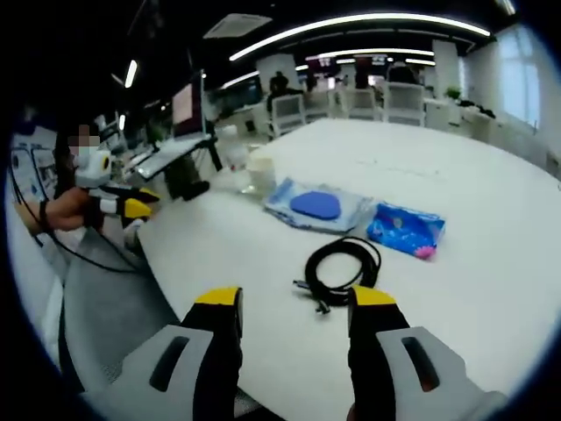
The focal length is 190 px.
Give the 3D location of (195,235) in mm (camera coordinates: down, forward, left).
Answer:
(65, 372, 209)

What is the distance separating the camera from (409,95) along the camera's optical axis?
1.332m

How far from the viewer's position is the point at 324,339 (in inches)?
6.72

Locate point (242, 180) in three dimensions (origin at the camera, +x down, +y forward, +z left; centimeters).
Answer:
(-6.6, 46.2, 11.9)

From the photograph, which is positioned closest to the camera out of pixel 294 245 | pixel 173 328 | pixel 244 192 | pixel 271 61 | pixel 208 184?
pixel 173 328

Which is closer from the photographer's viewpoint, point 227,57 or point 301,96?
point 301,96

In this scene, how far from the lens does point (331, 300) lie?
0.205m

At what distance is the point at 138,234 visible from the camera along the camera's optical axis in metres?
0.424

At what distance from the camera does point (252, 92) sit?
3.769 meters

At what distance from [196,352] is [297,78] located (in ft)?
13.989

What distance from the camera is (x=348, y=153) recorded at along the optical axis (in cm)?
57.8

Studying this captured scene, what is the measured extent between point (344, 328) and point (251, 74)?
4723mm

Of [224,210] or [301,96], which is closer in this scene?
[224,210]

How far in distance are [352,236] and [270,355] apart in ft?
0.681

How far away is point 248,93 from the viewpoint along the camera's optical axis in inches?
148.97

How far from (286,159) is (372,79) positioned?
3090 mm

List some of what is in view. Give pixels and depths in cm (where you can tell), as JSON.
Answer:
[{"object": "cable", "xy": [344, 266]}, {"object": "packet", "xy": [406, 230], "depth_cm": 26.2}, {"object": "bag", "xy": [318, 207], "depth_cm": 35.4}, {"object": "cup", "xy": [260, 172], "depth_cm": 39.0}]

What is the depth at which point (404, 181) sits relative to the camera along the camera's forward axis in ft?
1.269
